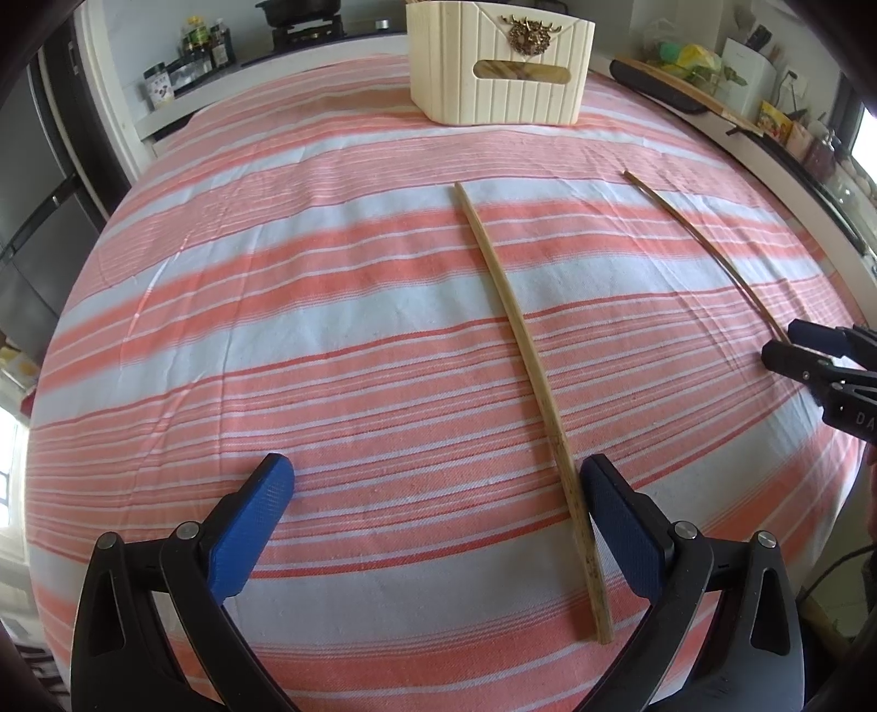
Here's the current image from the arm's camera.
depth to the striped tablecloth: 0.155m.
